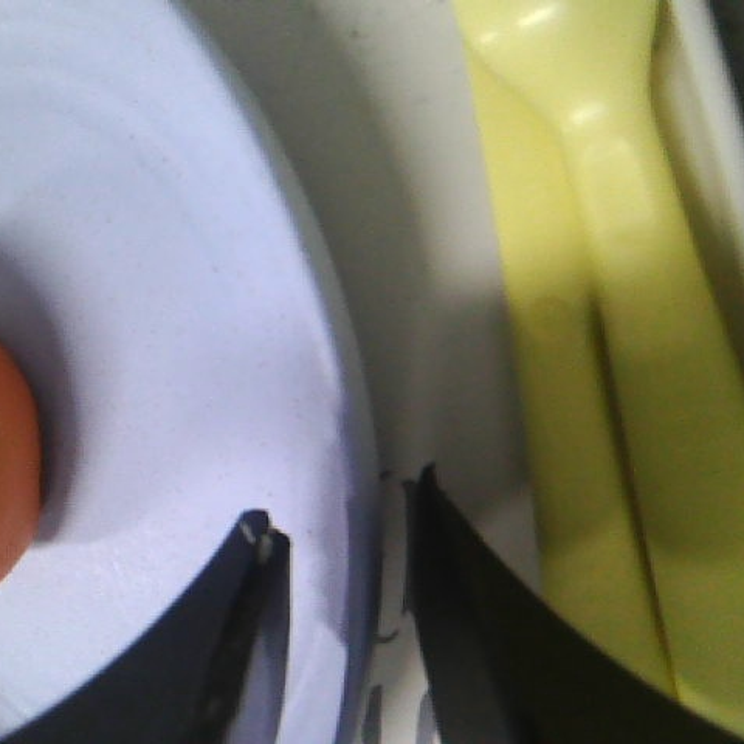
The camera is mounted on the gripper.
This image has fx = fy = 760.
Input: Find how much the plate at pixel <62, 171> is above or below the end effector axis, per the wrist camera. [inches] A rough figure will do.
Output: 2 up
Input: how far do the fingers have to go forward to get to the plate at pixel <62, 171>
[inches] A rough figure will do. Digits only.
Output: 3
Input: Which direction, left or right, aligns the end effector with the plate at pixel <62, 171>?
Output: left
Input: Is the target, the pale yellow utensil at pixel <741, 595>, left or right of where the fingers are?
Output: right
